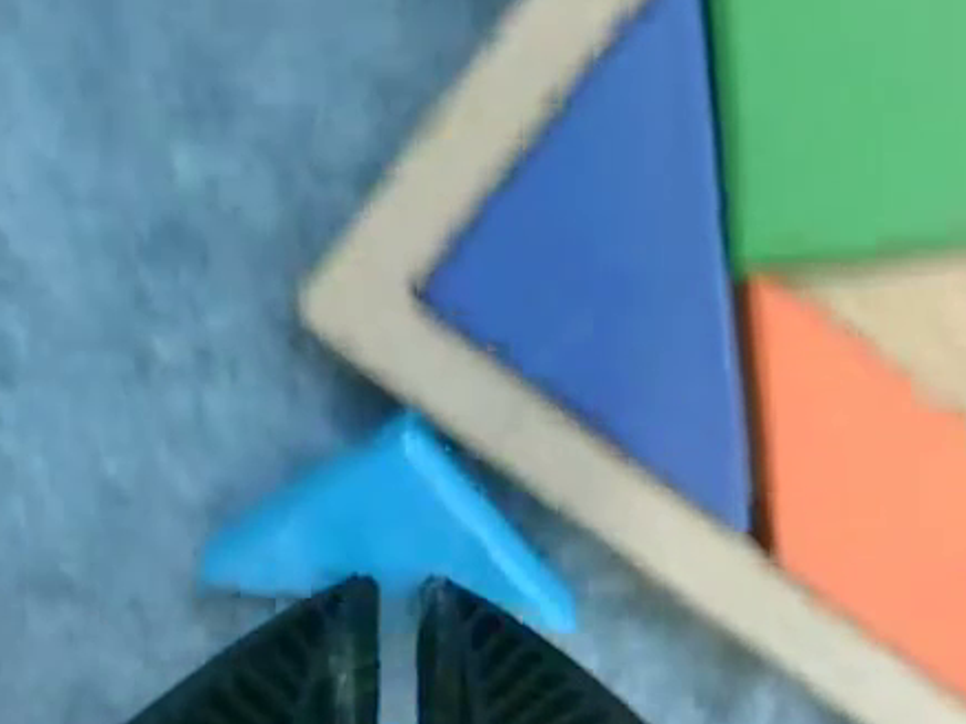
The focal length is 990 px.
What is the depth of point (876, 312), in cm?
10.8
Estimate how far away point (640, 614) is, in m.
0.13
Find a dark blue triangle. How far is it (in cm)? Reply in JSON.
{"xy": [616, 265], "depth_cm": 10.7}
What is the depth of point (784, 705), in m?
0.13
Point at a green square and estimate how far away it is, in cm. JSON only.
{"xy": [881, 80], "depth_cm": 10.3}
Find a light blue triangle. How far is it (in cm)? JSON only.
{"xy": [384, 533], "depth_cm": 11.6}
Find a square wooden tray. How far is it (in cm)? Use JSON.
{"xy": [501, 115], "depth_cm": 10.5}
